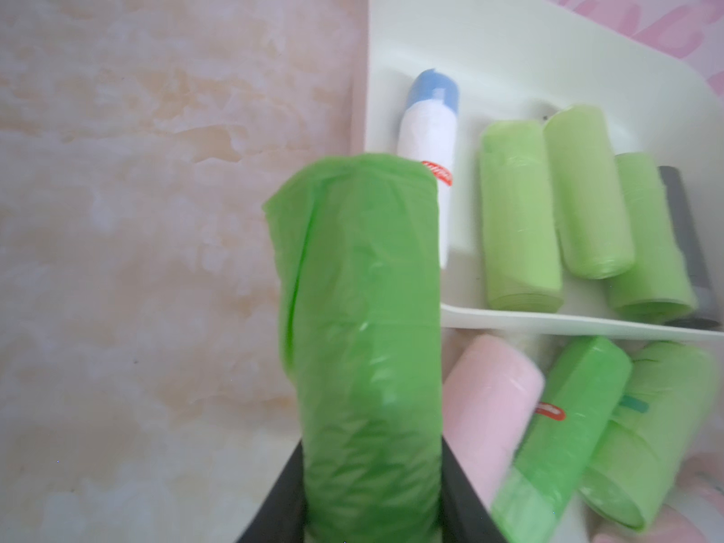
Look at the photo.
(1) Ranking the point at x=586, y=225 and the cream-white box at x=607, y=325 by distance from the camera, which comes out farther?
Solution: point at x=586, y=225
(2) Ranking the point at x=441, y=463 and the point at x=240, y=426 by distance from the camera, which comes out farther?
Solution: point at x=240, y=426
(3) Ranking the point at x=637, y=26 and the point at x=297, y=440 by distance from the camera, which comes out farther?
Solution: point at x=637, y=26
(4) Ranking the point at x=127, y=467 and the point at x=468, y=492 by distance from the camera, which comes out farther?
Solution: point at x=127, y=467
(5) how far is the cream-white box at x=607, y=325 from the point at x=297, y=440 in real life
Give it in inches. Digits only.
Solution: 7.7
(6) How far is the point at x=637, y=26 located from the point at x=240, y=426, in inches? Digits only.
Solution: 20.3
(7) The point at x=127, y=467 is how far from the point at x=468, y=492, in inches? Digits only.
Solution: 6.7
